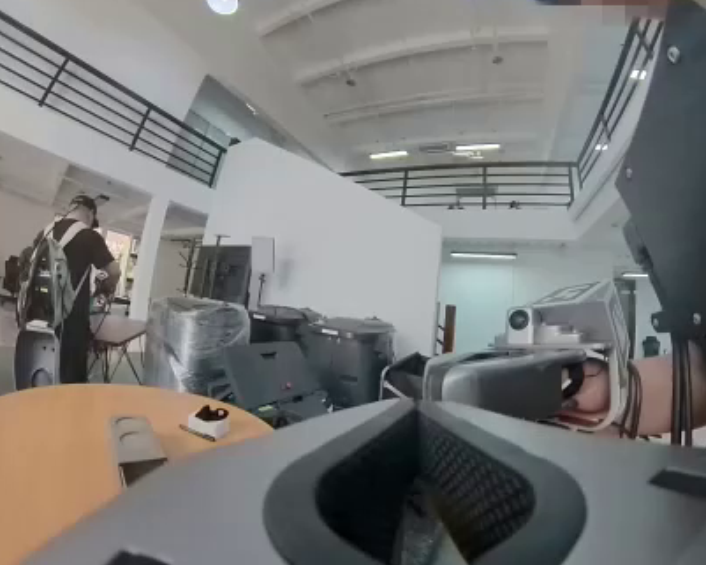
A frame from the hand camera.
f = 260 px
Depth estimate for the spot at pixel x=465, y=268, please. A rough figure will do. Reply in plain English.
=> It's roughly 5.1 metres from the lens.
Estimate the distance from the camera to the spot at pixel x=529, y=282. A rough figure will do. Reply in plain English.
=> That's 4.4 metres.
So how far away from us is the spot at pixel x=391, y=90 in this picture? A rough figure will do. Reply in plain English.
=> It's 5.4 metres away.
